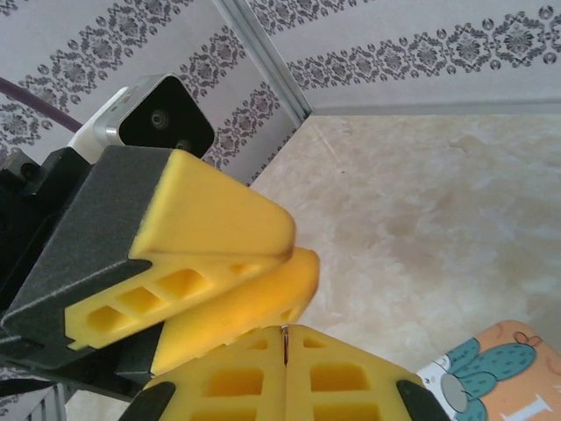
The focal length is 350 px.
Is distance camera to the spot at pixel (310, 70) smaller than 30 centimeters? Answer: no
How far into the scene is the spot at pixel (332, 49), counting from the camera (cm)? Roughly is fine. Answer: 61
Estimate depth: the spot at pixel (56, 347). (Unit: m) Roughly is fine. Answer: 0.09
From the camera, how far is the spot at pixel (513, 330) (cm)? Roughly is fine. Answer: 23
